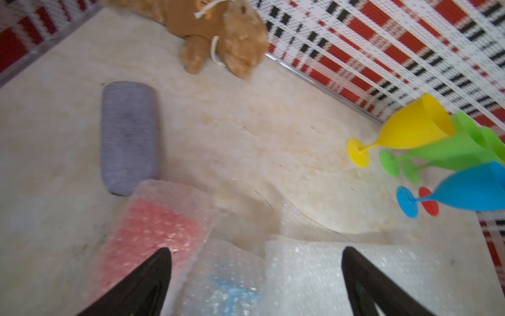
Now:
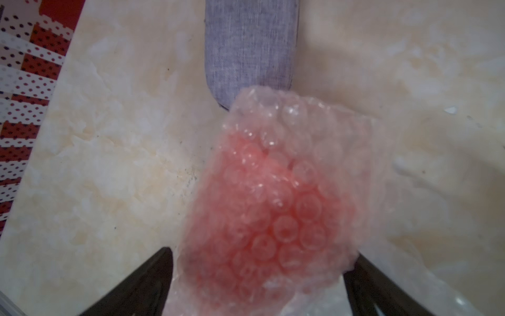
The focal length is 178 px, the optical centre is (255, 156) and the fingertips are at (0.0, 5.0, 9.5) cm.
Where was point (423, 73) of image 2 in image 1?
[220, 166]
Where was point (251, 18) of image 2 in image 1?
[132, 148]
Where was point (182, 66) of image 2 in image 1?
[70, 172]
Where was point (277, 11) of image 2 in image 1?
[146, 145]
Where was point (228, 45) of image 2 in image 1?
[118, 161]
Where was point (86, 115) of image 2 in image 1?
out of view
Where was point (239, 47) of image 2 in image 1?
[126, 162]
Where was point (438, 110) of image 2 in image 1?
[229, 179]
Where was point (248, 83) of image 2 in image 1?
[133, 178]
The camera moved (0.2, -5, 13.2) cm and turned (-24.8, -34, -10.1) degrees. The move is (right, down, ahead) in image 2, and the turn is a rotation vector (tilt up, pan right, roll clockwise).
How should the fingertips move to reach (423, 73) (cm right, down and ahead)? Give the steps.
Same point in image 1: (220, 166)
Lens distortion: small
Without the rotation = (220, 166) rotated by (24.8, 34, 10.1) degrees = (340, 84)
Shift in x = 340 - 423 = -83 px
Pixels from centre = 340 - 255 = 85 px
Depth = (focal length * move right - pixels from centre * move ahead) / shift = (178 * 0.2 - 85 * 13.2) / (-83) = (35.6 - 1122) / (-83) = -1086.4 / (-83) = 13.1 cm
Right of the camera: about 12.5 cm
Down from the camera: about -5.7 cm
Offset = (right, down, depth) - fingertips = (12.5, -5.7, 13.1) - (0.0, 5.0, 9.5) = (12.5, -10.7, 3.6) cm
Would closing now pinch that exact spot? no
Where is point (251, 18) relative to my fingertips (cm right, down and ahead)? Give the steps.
Same point in image 1: (132, 148)
Lens distortion: small, but non-square pixels can throw off triangulation
Depth by eye: about 11.0 cm
Right of the camera: about -0.2 cm
Down from the camera: about -8.0 cm
Offset = (right, down, depth) - fingertips = (-0.2, -8.0, 11.0) - (0.0, 5.0, 9.5) = (-0.2, -13.0, 1.5) cm
Would closing now pinch that exact spot? no
